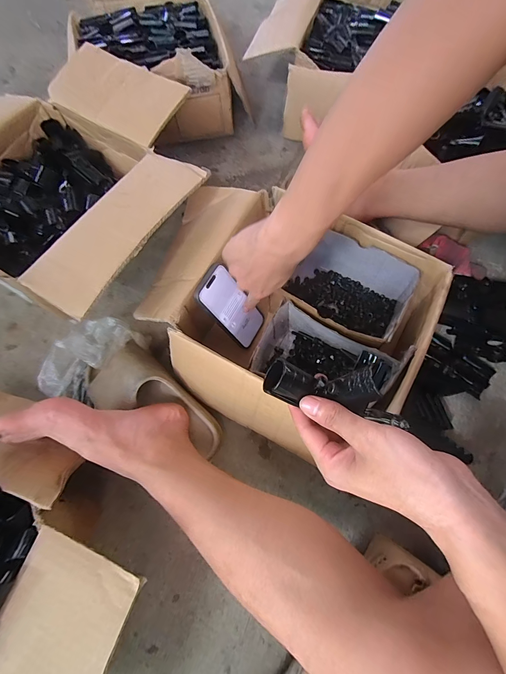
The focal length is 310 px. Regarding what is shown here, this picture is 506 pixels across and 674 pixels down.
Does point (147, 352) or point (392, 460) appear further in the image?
point (147, 352)

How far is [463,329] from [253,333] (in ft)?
1.22

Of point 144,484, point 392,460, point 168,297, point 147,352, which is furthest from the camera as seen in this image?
point 147,352

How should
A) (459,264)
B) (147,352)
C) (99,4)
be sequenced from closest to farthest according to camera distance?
(147,352)
(459,264)
(99,4)

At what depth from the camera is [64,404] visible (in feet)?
1.26

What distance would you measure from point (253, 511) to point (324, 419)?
6.72 inches

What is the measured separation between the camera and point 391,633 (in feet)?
0.78

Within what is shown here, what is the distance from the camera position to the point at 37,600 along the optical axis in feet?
1.00

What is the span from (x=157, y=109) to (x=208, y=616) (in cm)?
80.1

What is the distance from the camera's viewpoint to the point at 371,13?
2.510 ft

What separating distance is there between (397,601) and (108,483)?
39.8 centimetres

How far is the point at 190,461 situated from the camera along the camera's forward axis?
1.312 feet

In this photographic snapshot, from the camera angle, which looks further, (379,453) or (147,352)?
(147,352)

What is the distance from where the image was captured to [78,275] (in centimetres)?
44.8

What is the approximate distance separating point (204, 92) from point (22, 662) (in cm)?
89.7

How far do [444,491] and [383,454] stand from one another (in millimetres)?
41

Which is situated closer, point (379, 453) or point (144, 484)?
point (379, 453)

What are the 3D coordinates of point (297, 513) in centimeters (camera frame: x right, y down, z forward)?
(5.2, 20.1, 34.6)

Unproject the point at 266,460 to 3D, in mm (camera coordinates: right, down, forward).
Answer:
(22, 194, 479)

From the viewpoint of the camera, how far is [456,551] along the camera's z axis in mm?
188

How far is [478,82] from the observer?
202 millimetres

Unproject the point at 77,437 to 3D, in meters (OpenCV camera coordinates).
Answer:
(-0.206, 0.121, 0.377)

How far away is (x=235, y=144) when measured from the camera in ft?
2.50
